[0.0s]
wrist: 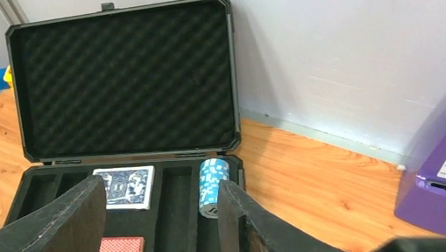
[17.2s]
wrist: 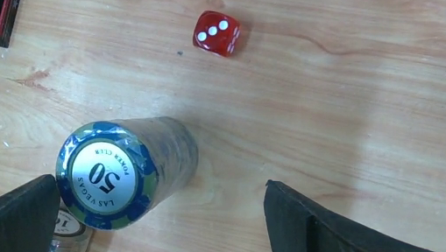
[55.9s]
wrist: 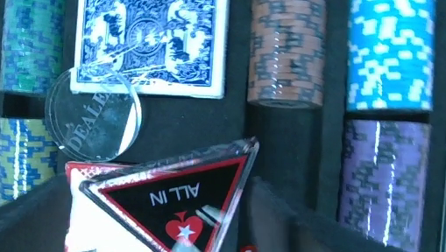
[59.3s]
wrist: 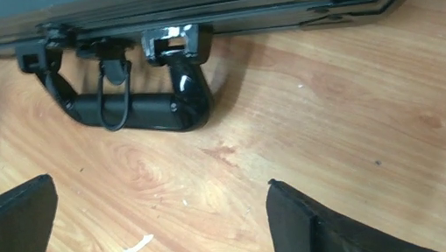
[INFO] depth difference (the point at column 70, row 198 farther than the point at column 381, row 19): 0.117 m.
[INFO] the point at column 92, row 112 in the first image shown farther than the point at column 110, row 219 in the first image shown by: 0.077 m.
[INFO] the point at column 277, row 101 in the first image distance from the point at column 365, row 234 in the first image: 0.235 m.
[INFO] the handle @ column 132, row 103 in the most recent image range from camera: 0.243 m.
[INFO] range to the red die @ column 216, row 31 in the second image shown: 0.171 m.
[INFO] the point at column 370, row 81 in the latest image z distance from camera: 0.199 m.
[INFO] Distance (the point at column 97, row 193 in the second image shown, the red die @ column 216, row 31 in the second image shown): 0.088 m.
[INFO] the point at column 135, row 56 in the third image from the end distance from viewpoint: 0.196 m.
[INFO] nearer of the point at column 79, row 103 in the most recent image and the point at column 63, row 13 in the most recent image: The point at column 63, row 13 in the most recent image.
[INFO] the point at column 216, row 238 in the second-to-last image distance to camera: 0.206 m.
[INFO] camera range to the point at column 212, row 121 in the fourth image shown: 0.241 m.
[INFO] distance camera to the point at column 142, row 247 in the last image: 0.271 m.
